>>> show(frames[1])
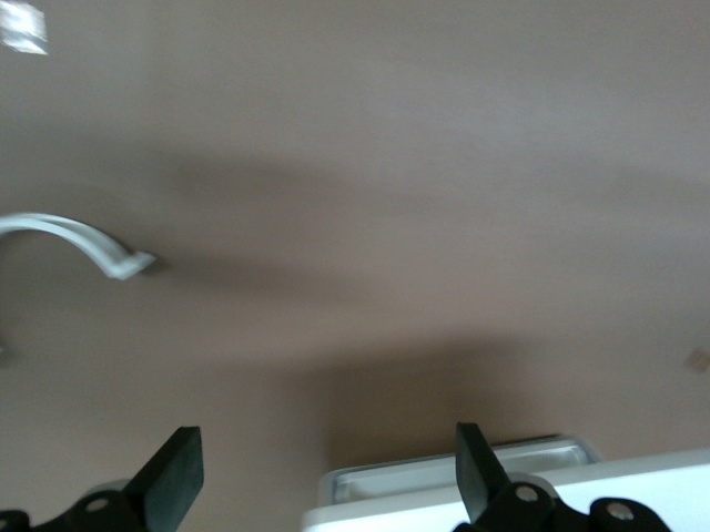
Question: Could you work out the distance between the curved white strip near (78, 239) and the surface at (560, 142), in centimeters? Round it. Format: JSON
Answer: {"result_cm": 42}

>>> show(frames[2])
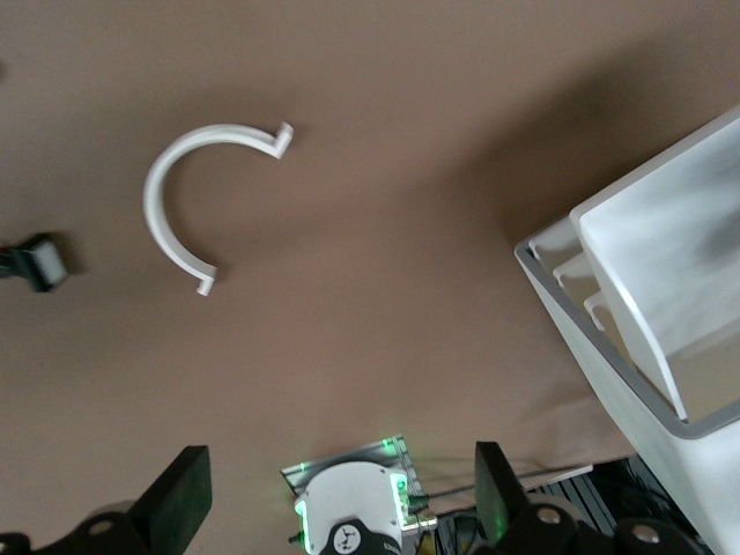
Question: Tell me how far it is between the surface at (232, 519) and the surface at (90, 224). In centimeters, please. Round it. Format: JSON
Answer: {"result_cm": 54}

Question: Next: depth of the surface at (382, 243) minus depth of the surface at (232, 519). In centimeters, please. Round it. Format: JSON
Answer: {"result_cm": -23}

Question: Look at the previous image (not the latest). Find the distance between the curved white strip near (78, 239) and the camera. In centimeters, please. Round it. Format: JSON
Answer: {"result_cm": 35}

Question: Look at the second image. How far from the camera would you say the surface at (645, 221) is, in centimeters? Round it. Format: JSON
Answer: {"result_cm": 30}

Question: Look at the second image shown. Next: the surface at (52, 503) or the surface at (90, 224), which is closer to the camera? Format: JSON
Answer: {"result": "surface at (90, 224)"}

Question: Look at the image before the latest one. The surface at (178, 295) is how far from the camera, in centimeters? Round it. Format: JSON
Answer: {"result_cm": 39}

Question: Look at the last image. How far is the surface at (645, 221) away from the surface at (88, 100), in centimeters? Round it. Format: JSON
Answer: {"result_cm": 45}

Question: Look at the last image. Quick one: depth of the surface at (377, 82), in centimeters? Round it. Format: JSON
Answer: {"result_cm": 41}

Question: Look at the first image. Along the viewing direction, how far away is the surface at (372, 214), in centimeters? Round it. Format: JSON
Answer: {"result_cm": 38}

